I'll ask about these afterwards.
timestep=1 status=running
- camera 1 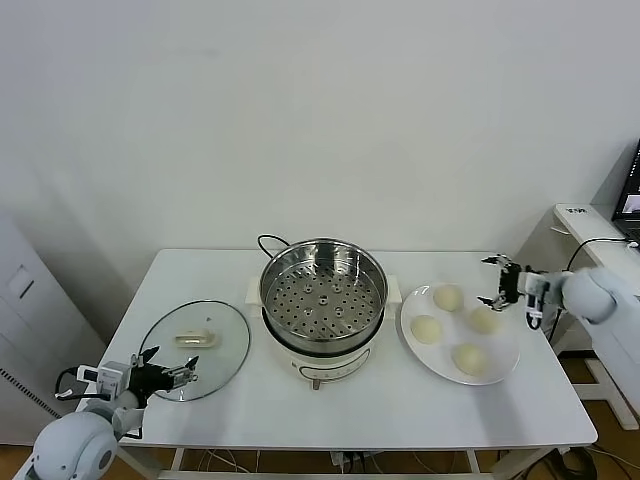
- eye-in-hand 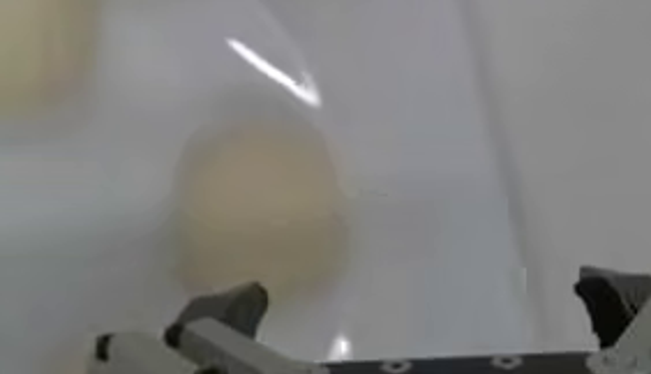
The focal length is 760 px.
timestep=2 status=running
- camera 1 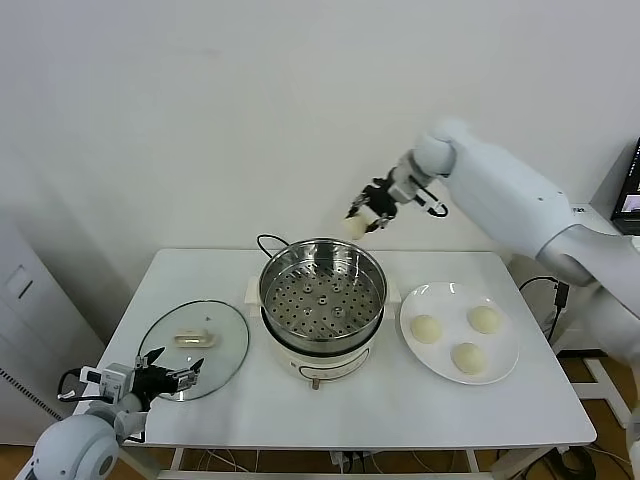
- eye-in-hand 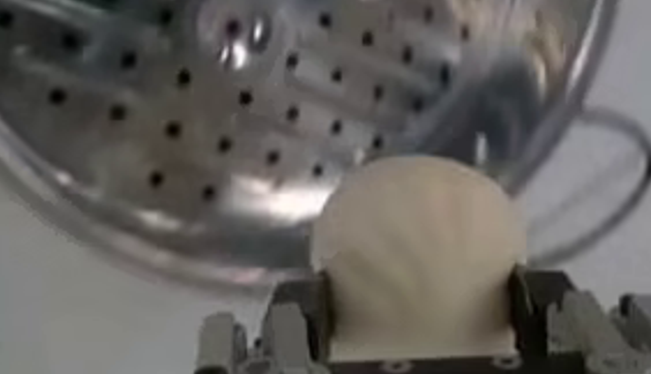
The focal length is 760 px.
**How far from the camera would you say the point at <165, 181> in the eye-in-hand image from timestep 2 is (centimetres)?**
The point at <165, 181> in the eye-in-hand image from timestep 2 sits 35.0 cm from the camera.

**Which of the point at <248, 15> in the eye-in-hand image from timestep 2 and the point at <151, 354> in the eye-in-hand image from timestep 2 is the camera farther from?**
Of the point at <248, 15> in the eye-in-hand image from timestep 2 and the point at <151, 354> in the eye-in-hand image from timestep 2, the one with the larger depth is the point at <151, 354> in the eye-in-hand image from timestep 2.

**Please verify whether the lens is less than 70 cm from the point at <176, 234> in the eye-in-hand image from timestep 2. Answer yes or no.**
yes

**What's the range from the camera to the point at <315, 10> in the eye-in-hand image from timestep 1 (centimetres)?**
The depth of the point at <315, 10> in the eye-in-hand image from timestep 1 is 45.4 cm.

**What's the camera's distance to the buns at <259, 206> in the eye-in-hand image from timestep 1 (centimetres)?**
Relative to the camera, the buns at <259, 206> in the eye-in-hand image from timestep 1 sits at a depth of 39.5 cm.

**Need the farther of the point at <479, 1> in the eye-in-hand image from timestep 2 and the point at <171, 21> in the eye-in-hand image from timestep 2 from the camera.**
Out of the point at <479, 1> in the eye-in-hand image from timestep 2 and the point at <171, 21> in the eye-in-hand image from timestep 2, the one further from the camera is the point at <479, 1> in the eye-in-hand image from timestep 2.

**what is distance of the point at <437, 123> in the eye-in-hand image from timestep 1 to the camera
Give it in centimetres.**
The z-distance from the camera to the point at <437, 123> in the eye-in-hand image from timestep 1 is 50.7 cm.

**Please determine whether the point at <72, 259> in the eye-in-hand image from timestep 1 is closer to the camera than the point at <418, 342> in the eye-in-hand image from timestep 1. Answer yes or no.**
yes

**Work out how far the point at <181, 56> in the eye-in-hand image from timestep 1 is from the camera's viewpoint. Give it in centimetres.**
The point at <181, 56> in the eye-in-hand image from timestep 1 lies at roughly 37.9 cm from the camera.

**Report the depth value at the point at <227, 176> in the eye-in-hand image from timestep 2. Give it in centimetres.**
Along the camera's viewing axis, the point at <227, 176> in the eye-in-hand image from timestep 2 is 36.1 cm out.

